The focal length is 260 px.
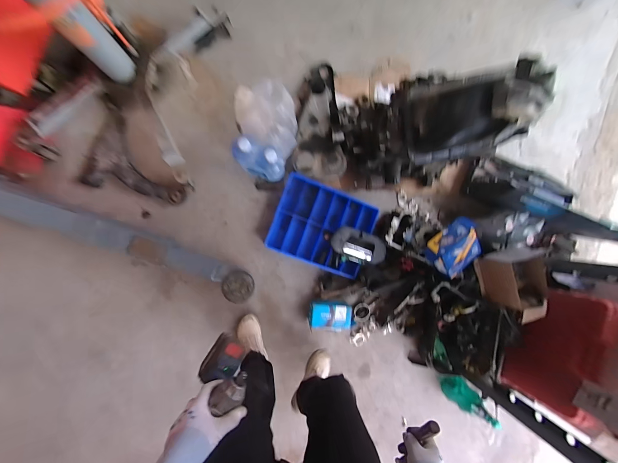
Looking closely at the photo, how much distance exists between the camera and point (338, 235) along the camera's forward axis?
1124 millimetres

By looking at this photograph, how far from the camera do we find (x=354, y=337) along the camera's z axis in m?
1.28

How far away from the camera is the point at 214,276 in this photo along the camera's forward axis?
1.08 m

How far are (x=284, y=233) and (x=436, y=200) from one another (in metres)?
0.80

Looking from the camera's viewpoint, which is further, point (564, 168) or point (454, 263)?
point (564, 168)

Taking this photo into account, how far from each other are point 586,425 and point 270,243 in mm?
1451

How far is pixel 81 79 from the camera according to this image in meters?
0.97

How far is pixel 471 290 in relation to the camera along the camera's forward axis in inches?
52.69

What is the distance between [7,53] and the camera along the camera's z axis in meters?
0.82

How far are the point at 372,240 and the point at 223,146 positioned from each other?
2.532 feet

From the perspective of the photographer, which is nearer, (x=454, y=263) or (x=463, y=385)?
(x=454, y=263)

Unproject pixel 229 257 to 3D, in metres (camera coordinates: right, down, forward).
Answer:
(-0.352, 0.115, 1.151)

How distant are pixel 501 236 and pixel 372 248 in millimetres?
604

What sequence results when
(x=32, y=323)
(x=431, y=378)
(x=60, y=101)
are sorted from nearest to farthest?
1. (x=60, y=101)
2. (x=32, y=323)
3. (x=431, y=378)

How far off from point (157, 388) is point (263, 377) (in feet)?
1.85

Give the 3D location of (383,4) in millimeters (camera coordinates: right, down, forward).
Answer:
(352, -1065, 1227)

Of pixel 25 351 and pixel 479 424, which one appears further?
pixel 479 424

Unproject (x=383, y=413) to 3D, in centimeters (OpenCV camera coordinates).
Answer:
(37.8, 91.8, 132.0)

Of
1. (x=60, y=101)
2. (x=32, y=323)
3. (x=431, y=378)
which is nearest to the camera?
(x=60, y=101)

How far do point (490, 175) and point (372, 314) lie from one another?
94.8 cm

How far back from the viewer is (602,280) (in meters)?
1.08

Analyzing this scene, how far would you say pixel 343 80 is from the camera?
1.23 meters

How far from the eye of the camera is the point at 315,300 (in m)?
1.25
